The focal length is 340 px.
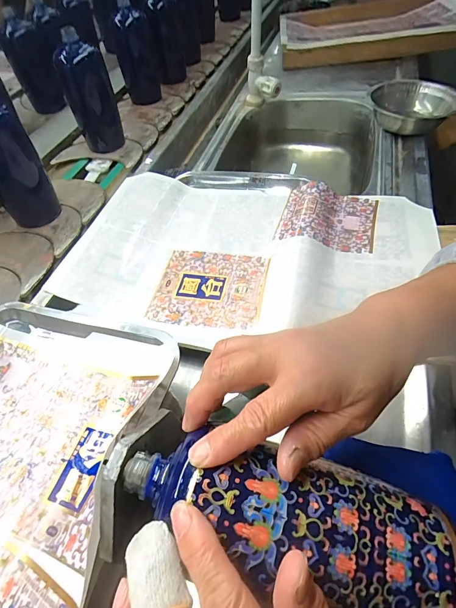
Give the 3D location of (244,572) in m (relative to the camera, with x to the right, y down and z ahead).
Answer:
(0.008, 0.133, 0.169)

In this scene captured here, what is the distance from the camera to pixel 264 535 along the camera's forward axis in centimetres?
17.1

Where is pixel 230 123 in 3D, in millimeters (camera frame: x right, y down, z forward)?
(6, -412, 777)

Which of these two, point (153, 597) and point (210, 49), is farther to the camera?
point (210, 49)

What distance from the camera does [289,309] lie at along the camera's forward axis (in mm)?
397

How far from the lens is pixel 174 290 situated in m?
0.459

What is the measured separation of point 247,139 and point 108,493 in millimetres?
851

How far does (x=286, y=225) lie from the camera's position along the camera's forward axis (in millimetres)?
504

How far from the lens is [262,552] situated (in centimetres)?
17.0

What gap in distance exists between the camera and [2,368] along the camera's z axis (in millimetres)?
366

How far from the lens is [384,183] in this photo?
1.836 feet

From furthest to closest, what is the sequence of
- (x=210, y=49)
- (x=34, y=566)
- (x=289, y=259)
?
(x=210, y=49), (x=289, y=259), (x=34, y=566)

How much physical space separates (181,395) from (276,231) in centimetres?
26.9

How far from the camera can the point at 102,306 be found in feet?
1.440

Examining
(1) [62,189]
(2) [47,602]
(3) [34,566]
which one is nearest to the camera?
(2) [47,602]

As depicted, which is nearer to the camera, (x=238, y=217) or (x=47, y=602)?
(x=47, y=602)

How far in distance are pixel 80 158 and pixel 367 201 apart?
0.559 m

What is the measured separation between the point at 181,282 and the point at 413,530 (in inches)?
14.34

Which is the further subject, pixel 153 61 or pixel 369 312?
pixel 153 61

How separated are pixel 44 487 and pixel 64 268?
276 millimetres

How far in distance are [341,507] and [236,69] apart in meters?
1.027

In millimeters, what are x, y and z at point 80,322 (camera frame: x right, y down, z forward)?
(-159, 20, 369)

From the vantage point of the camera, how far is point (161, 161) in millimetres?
656
